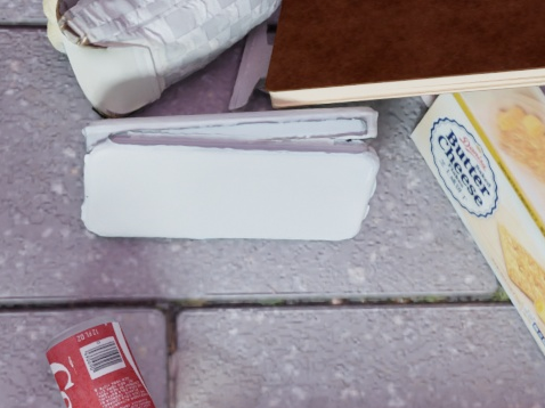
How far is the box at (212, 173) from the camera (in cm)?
73.6
